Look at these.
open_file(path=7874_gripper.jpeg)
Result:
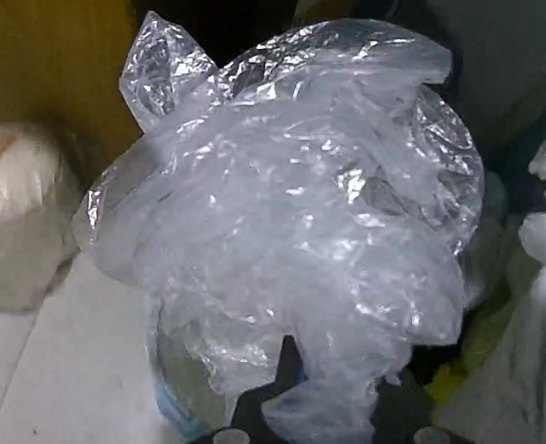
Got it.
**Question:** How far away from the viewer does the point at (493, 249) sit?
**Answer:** That's 0.524 m.

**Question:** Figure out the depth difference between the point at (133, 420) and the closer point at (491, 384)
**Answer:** by 0.238 m

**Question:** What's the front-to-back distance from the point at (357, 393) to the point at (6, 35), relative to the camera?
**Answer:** About 0.370 m.

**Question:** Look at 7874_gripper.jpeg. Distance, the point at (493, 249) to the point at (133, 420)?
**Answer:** The distance is about 0.544 m.

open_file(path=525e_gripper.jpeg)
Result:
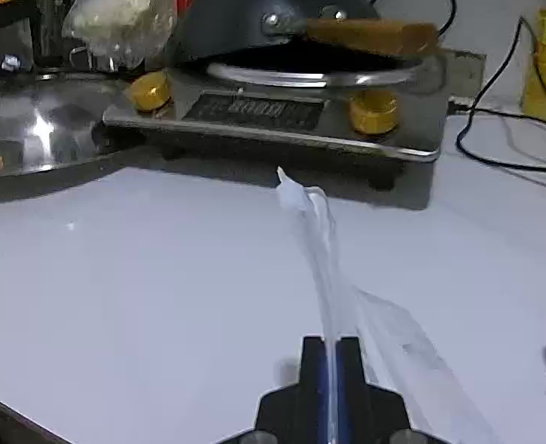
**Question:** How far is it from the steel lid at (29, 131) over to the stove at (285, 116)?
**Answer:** Roughly 0.308 m in a straight line.

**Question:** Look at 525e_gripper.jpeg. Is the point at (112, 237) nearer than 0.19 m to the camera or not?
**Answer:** no

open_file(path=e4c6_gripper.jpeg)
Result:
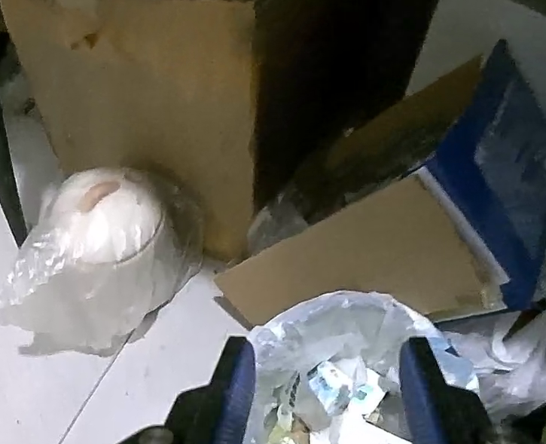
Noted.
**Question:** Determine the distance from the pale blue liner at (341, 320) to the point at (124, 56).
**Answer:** About 0.384 m, straight-line.

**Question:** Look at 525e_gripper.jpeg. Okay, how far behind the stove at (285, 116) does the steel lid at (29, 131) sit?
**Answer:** Looks like 0.085 m.

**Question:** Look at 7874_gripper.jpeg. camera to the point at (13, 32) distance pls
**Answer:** It's roughly 0.455 m from the lens.

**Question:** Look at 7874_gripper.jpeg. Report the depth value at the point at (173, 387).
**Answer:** Around 0.391 m.

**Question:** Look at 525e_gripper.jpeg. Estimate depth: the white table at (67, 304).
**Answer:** Maybe 0.301 m.

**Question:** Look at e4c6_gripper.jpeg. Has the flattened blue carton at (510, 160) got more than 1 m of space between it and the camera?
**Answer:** no

